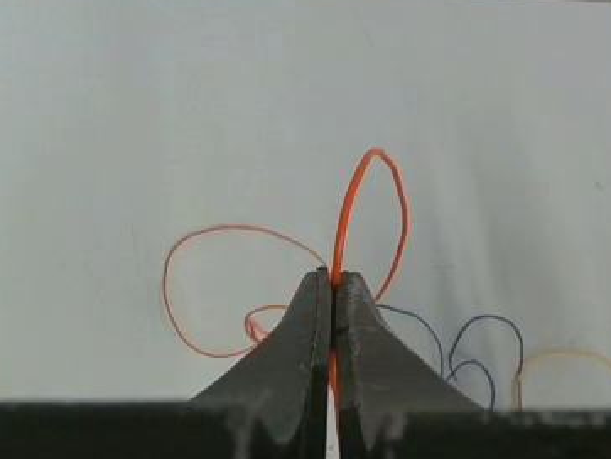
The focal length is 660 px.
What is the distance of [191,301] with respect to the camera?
569mm

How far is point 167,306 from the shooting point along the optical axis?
1.848ft

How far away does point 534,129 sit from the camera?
2.339 ft

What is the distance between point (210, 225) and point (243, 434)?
0.56 m

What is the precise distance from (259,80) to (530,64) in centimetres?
32.2

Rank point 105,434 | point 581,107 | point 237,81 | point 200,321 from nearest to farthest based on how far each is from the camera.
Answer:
point 105,434 < point 200,321 < point 237,81 < point 581,107

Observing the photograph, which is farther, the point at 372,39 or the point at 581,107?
the point at 581,107

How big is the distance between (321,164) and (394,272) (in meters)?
0.12

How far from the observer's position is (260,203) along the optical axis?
1.991 feet

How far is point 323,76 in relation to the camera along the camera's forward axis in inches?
25.92

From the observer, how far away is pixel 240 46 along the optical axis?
2.105ft

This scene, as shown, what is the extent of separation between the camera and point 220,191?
0.60 metres

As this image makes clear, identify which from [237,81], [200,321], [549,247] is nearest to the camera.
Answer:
[200,321]

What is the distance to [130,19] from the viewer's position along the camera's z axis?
61.8 centimetres

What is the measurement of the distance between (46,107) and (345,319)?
0.53m

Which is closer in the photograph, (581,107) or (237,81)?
(237,81)

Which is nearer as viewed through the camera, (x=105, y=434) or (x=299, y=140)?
(x=105, y=434)

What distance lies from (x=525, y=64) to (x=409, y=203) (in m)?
0.24

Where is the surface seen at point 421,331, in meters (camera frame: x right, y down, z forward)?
(0.109, 0.095, 0.617)

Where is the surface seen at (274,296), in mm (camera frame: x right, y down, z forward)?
(-27, 58, 589)

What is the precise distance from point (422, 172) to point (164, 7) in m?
0.30

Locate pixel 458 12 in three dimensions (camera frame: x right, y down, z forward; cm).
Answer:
(17.3, -24.5, 72.6)

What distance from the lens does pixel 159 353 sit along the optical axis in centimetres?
55.2
